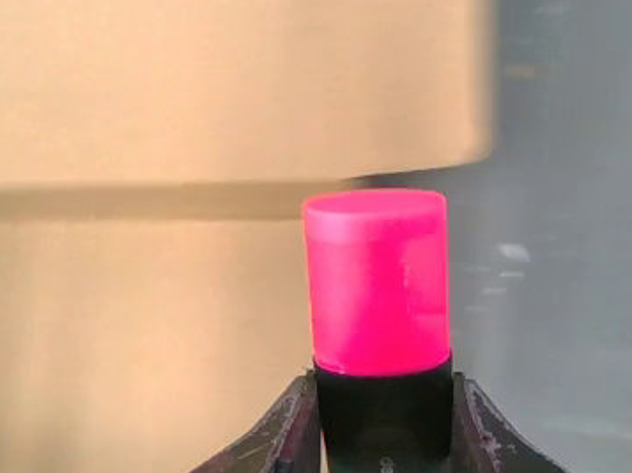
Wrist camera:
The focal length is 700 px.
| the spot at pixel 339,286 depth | 12.2cm |
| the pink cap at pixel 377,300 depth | 12.0cm |
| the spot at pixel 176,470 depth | 35.6cm |
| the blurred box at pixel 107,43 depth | 28.4cm |
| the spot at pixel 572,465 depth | 30.6cm |
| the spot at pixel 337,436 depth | 10.5cm |
